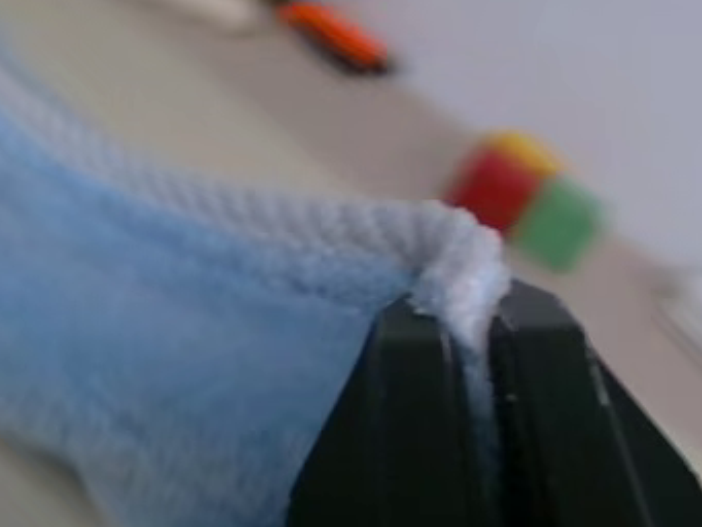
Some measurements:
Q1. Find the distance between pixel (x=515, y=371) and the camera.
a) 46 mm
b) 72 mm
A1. b

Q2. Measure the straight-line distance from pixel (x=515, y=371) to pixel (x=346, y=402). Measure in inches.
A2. 0.6 in

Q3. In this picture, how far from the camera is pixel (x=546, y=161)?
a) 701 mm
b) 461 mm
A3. b

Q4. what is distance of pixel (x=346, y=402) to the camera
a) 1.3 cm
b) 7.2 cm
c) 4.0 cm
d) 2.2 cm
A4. b

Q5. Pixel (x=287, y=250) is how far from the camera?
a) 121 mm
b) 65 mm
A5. a

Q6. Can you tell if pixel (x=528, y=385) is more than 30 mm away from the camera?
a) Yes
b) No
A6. a

